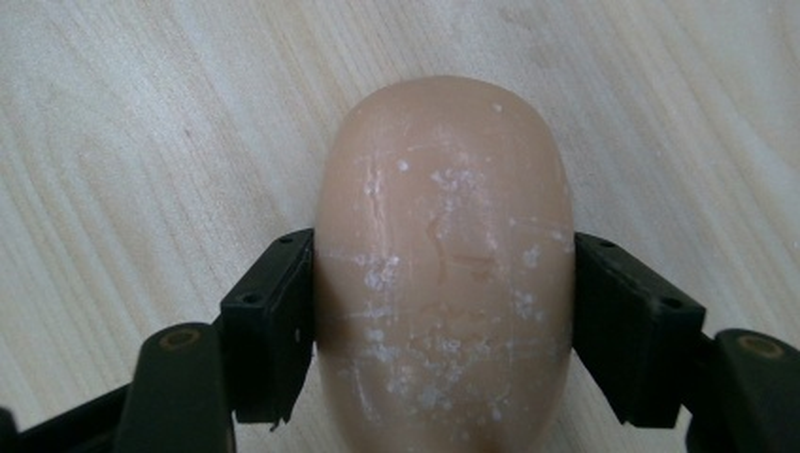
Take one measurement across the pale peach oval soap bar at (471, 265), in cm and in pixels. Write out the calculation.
True size ≈ 4.8 cm
Endpoints: (316, 265), (572, 265)
Size in the image = 572 - 316 = 256 px
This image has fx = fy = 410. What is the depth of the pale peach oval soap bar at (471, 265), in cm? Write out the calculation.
Distance = focal length · true size / size in the image = 410 · 4.8 / 256 = 7.7 cm
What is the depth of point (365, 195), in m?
0.072
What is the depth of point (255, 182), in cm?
10.6
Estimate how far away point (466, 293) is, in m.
0.070
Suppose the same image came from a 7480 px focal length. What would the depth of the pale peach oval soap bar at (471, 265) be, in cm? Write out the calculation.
Distance = focal length · true size / size in the image = 7480 · 4.8 / 256 = 140.2 cm
